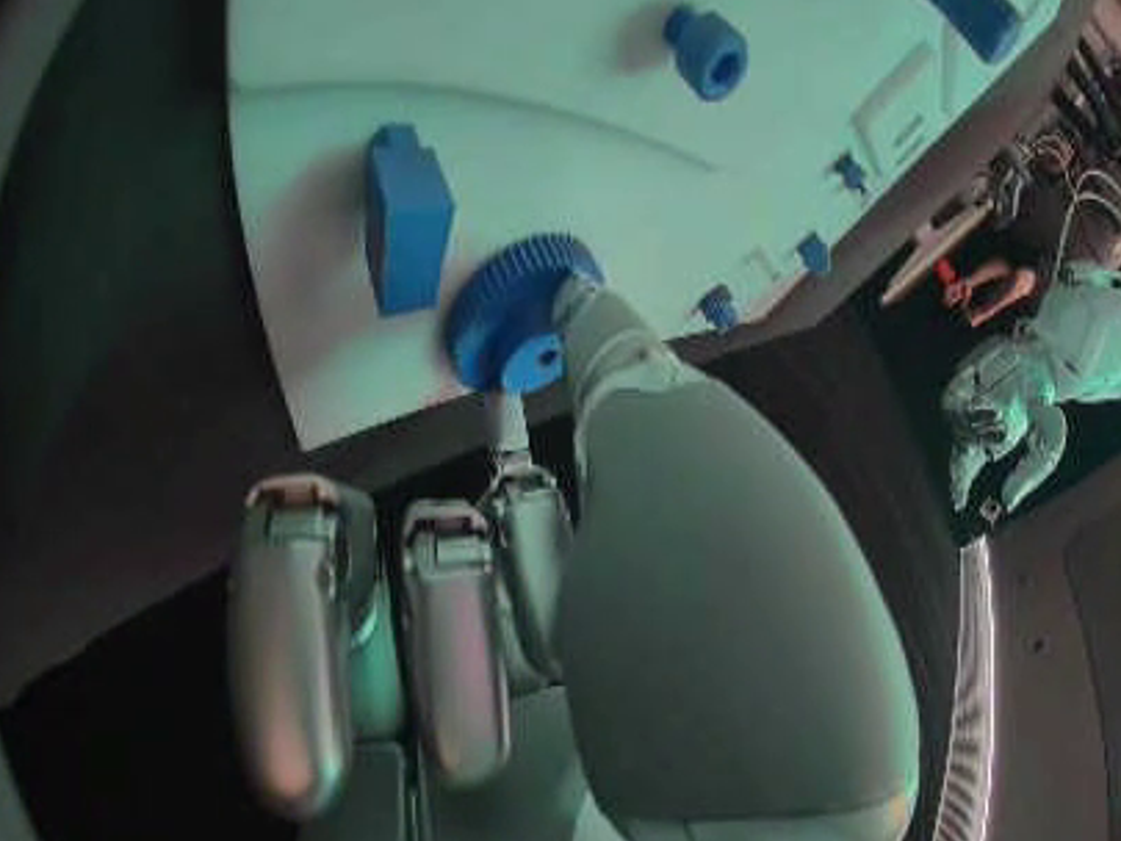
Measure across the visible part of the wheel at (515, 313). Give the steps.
Real span: about 5.2 cm
Edge pixels: (482, 390), (551, 233)
Apparent span = sqrt((551 - 482)^2 + (390 - 233)^2) = 171 px
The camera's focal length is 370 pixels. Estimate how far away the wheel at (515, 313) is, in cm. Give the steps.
Distance from the camera = focal length * real span / apparent span = 370 * 5.2 / 171 = 11.3 cm
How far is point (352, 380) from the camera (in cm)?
10.8
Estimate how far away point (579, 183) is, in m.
0.098
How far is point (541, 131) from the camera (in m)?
0.076
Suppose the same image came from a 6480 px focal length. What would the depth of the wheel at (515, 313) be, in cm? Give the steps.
Distance from the camera = focal length * real span / apparent span = 6480 * 5.2 / 171 = 197.1 cm
